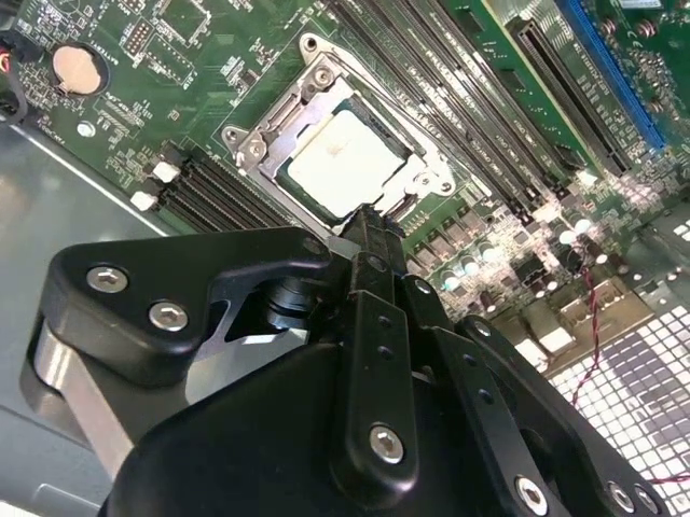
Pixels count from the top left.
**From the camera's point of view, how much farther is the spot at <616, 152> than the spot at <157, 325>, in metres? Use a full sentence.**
The camera's distance to the spot at <616, 152> is greater than its distance to the spot at <157, 325> by 0.132 m.

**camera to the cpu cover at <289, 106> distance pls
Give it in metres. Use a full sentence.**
The picture puts the cpu cover at <289, 106> at a depth of 0.191 m.

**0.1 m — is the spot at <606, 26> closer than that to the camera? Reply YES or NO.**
NO

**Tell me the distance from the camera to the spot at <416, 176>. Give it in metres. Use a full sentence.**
Judging by eye, the spot at <416, 176> is 0.211 m from the camera.

